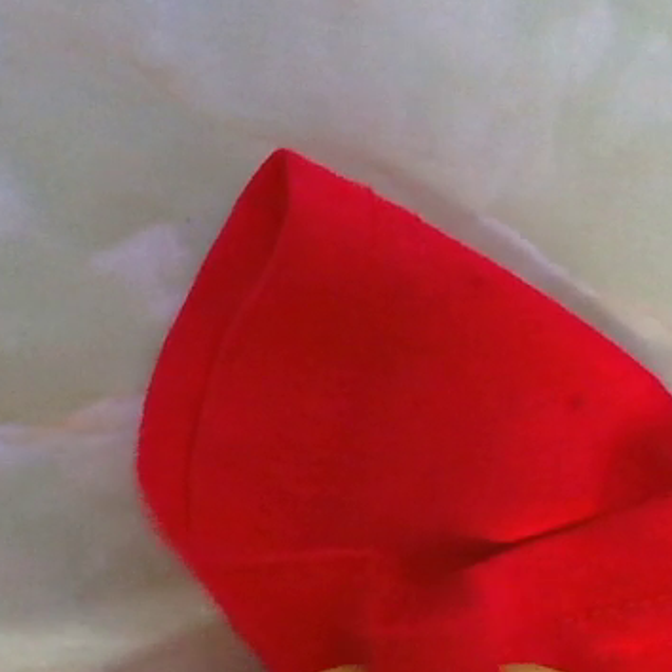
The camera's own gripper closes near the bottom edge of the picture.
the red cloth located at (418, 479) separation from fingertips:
0.9 in
